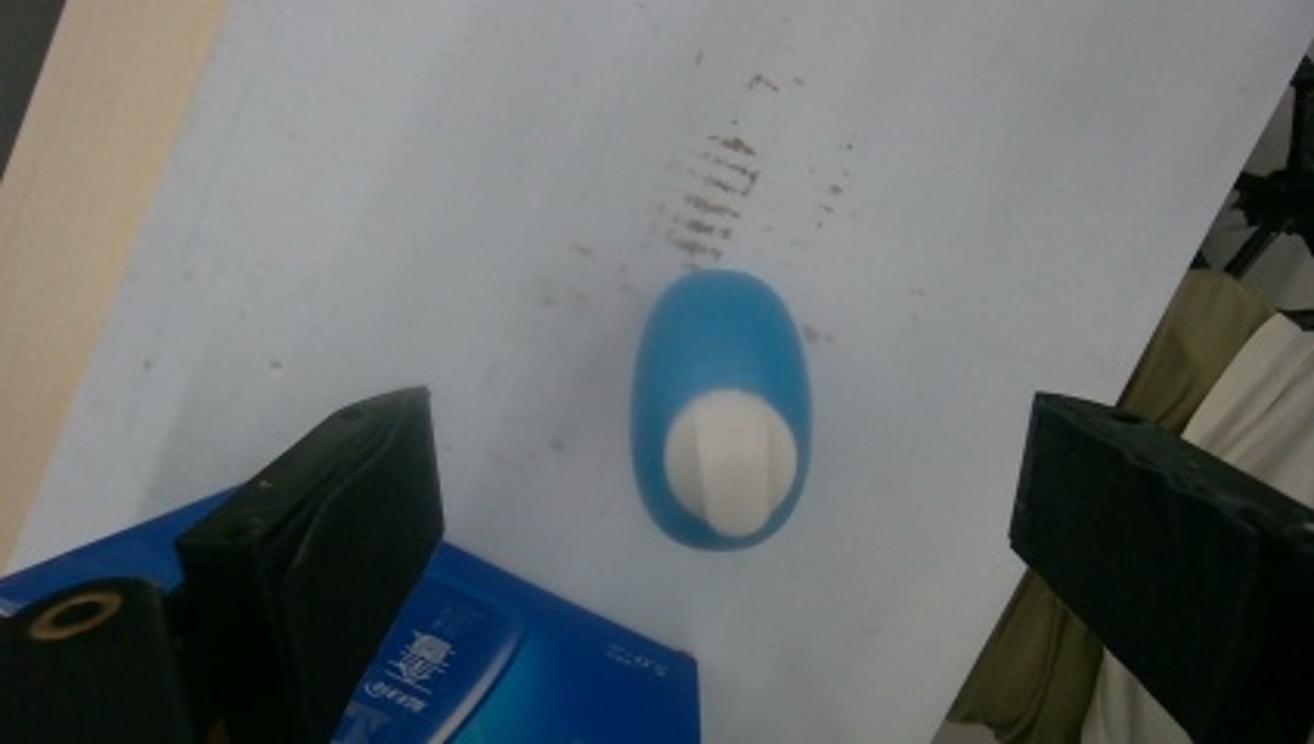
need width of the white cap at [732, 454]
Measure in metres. It's about 0.033 m across.
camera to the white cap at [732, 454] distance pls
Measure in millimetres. 159 mm from the camera.
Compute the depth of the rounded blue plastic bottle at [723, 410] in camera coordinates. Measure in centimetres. About 16.6 cm from the camera.
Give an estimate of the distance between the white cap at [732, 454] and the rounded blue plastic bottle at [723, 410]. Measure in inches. Somewhere around 0.5 in.
